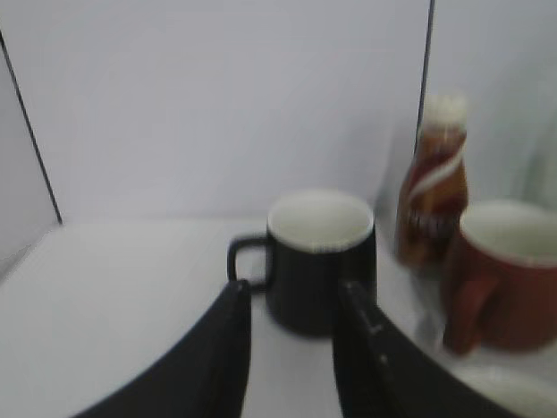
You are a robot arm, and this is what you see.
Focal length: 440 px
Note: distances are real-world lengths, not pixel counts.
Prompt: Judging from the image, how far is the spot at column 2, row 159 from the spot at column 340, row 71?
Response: 13 inches

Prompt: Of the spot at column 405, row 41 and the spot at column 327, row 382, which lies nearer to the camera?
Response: the spot at column 327, row 382

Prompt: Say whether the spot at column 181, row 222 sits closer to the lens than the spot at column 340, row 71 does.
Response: no

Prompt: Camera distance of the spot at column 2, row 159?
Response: 16 inches

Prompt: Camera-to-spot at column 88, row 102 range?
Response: 17 inches

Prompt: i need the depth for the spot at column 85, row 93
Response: 17 inches

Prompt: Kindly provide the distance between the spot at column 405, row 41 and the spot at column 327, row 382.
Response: 12 inches

